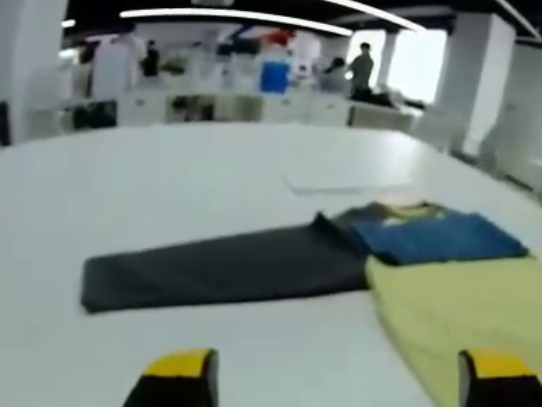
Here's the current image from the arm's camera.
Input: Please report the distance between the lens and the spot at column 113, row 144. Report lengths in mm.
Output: 740
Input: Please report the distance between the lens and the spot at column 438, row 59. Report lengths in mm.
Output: 4219
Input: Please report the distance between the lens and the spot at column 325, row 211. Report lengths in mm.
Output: 457
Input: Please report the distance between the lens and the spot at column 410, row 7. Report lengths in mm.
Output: 4078
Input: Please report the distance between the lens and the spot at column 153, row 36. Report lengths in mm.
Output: 5272
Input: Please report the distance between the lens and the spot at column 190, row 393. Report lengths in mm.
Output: 78
